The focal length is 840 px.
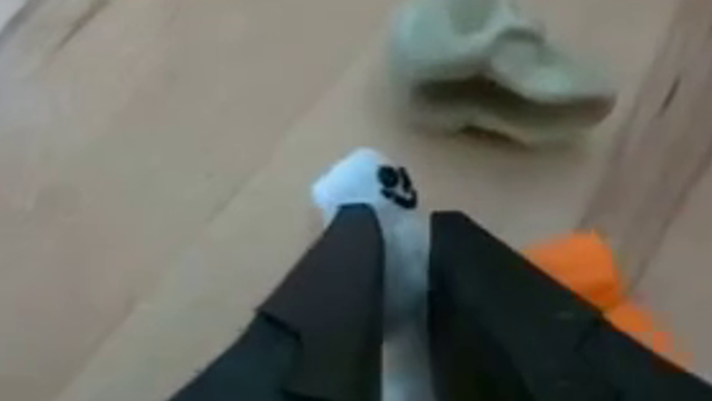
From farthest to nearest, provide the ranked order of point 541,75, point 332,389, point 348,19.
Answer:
1. point 348,19
2. point 541,75
3. point 332,389

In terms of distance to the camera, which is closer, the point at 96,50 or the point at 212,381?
the point at 212,381

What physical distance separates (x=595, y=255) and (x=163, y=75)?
0.245 ft

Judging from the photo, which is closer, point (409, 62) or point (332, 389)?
point (332, 389)

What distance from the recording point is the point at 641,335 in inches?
4.44

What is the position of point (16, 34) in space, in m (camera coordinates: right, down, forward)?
(-0.060, -0.029, 0.143)

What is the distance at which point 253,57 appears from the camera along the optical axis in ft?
0.454

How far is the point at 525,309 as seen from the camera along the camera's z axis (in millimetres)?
79

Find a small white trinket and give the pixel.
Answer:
(363, 188)

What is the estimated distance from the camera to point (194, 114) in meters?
0.135

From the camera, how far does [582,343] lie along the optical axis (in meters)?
0.073

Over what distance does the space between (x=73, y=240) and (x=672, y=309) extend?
0.287 ft

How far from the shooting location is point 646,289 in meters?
0.119

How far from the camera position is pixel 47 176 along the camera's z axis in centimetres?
13.2

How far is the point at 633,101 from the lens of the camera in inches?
5.15

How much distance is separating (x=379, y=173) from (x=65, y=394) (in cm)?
5.4

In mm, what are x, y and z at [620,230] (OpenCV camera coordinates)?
(38, 4, 123)

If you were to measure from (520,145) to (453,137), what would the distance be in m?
0.010

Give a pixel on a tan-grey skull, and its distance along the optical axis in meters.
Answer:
(494, 62), 0.116 meters
